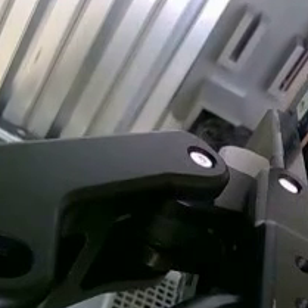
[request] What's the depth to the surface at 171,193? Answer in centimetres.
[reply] 10.0 centimetres
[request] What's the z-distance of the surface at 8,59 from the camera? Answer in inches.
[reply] 16.1 inches
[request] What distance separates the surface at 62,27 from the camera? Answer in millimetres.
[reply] 391 millimetres
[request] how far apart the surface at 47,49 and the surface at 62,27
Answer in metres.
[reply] 0.019 metres
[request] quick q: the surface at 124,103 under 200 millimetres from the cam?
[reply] no
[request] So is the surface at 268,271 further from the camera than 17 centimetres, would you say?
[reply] no
